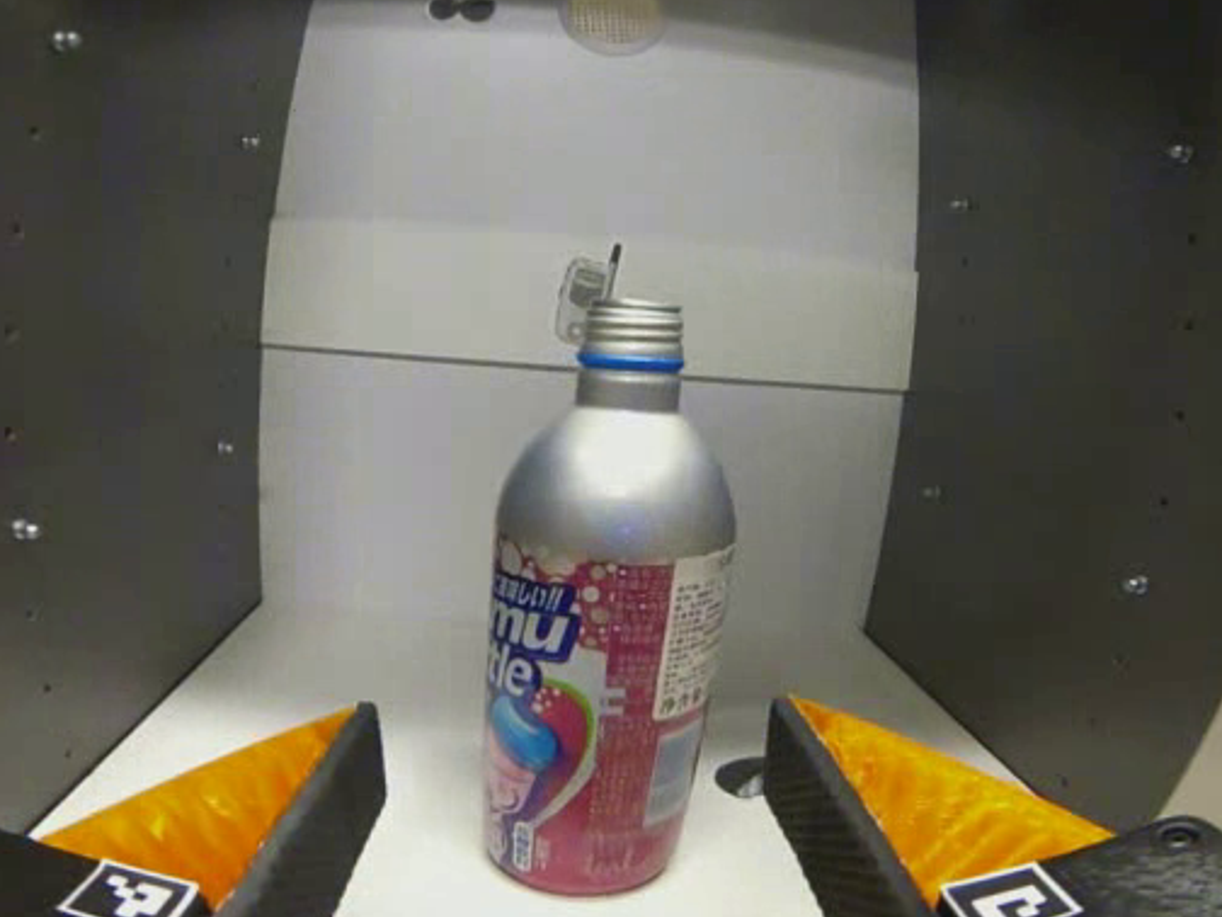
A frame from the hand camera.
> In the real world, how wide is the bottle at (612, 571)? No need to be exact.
5 cm.
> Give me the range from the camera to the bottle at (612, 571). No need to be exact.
16 cm.
